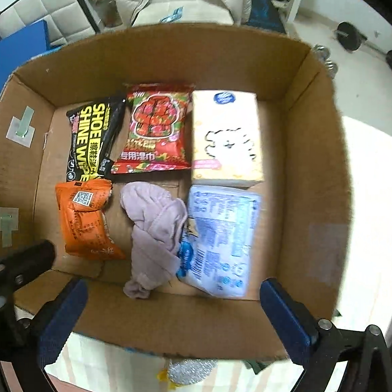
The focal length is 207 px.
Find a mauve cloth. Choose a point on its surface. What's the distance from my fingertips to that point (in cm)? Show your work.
Where the fingertips would meet: pixel (175, 276), depth ≈ 12.9 cm
Mauve cloth: pixel (155, 230), depth ≈ 18.8 cm
Ahead = object depth − fingertip depth = 18.8 − 12.9 = 5.9 cm
Right of the fingertips ≈ -1.8 cm
Down from the fingertips ≈ -2.7 cm
Distance = √(ahead² + right² + down²) = √(5.9² + (-1.8)² + (-2.7)²) = 6.7 cm
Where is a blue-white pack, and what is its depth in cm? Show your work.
Pixel: (218, 240)
Edges: (212, 296), (227, 188)
Span in pixels = √((227 − 212)² + (296 − 188)²) = 109 px
True span ≈ 9.9 cm
Depth = focal length × true span ÷ span in pixels = 207 × 9.9 ÷ 109 = 18.8 cm
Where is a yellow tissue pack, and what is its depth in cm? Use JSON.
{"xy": [225, 136], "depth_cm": 17.2}
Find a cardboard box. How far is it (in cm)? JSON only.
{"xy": [309, 180], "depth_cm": 15.3}
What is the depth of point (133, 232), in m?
0.19
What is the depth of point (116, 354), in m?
0.24
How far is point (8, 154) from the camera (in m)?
0.19
